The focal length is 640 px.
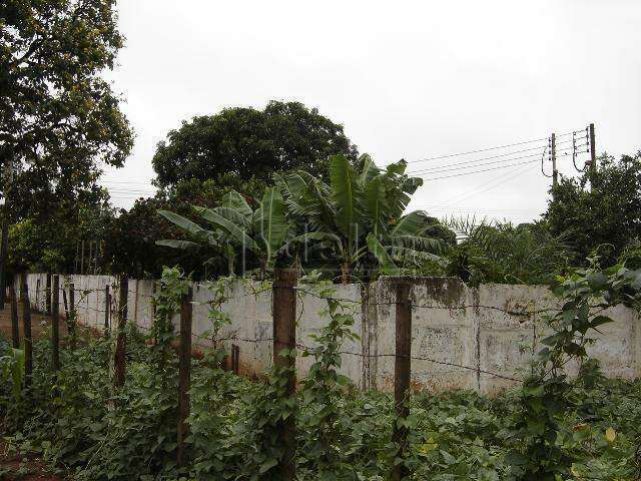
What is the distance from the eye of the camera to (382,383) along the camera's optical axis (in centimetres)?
801

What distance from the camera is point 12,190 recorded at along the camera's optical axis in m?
14.2

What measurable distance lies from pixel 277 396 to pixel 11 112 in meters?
11.6

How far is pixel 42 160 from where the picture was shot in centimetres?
1385

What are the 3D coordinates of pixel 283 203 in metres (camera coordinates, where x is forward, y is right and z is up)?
(12.65, -0.72, 0.72)

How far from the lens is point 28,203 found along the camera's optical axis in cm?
1437

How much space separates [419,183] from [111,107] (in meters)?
7.08

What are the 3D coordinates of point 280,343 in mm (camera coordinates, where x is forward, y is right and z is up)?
(4215, -261, -678)

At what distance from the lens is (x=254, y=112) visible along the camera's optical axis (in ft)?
88.6

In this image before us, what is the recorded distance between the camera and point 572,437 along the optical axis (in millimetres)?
3055

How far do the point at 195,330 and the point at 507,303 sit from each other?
6.57 meters

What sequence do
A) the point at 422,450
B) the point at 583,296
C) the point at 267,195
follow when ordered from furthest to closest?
1. the point at 267,195
2. the point at 422,450
3. the point at 583,296

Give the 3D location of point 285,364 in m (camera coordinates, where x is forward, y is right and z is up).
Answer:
(4.14, -0.22, -0.80)

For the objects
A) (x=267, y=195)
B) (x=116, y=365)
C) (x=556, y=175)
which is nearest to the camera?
(x=116, y=365)

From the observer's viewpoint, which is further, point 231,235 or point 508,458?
point 231,235

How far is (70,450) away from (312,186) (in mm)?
7297

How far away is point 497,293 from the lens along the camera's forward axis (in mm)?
8641

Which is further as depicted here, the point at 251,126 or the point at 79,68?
the point at 251,126

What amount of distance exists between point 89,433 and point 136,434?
35.0 inches

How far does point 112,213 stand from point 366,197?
2475cm

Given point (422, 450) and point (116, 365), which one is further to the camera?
point (116, 365)

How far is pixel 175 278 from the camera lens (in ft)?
17.7

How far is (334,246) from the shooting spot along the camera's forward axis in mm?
12859
